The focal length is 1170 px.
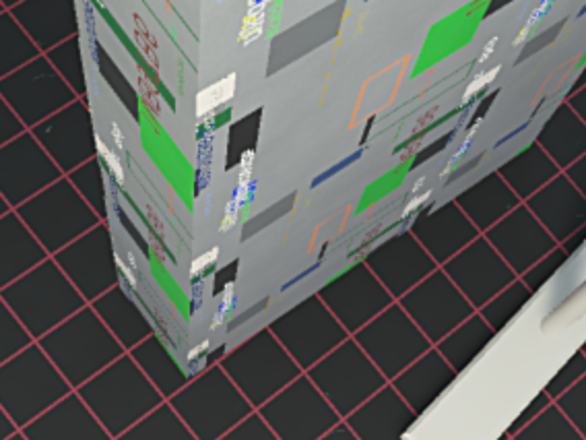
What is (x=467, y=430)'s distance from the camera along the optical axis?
48.0 cm

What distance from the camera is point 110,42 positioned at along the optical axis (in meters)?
0.28

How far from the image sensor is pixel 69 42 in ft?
1.76

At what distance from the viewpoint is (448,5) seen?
0.954 feet

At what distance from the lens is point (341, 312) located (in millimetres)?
505

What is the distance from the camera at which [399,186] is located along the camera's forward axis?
433 mm

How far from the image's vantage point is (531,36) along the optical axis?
1.207 ft

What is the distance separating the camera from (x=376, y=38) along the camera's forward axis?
0.28 m
